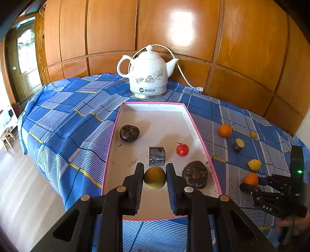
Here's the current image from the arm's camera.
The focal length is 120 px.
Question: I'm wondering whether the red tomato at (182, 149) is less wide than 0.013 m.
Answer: No

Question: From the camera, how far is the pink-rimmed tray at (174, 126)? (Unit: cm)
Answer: Estimated at 31.4 cm.

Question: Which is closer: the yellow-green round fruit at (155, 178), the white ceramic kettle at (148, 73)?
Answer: It's the yellow-green round fruit.

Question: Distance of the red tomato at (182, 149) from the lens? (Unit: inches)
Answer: The camera is 9.1 in from the red tomato at (182, 149).

